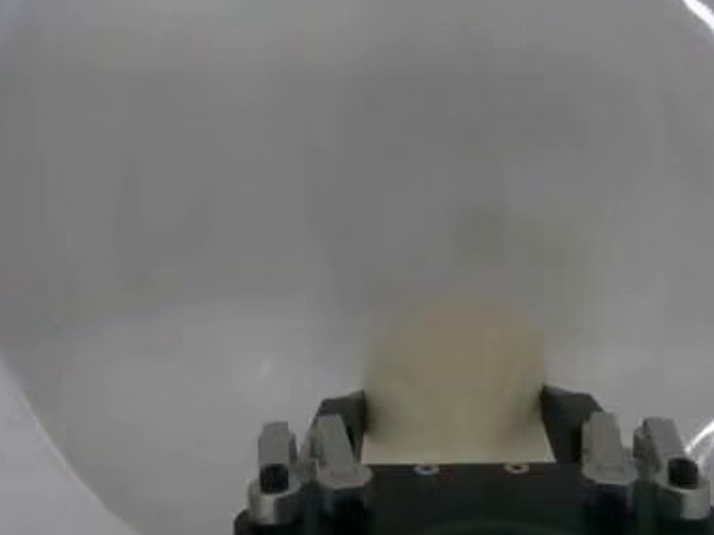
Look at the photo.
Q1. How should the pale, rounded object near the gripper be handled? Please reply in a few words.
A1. Grip it gently from both sides.

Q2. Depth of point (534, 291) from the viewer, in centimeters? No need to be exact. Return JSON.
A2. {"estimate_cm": 25}

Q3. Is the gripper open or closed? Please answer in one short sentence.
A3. The gripper's fingers are apart, with a pale object between them.

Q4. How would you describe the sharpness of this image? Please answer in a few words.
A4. Soft and rather blurry.

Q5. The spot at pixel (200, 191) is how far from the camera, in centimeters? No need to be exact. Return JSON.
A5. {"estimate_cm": 24}

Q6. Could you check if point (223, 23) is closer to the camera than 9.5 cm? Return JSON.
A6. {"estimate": false}

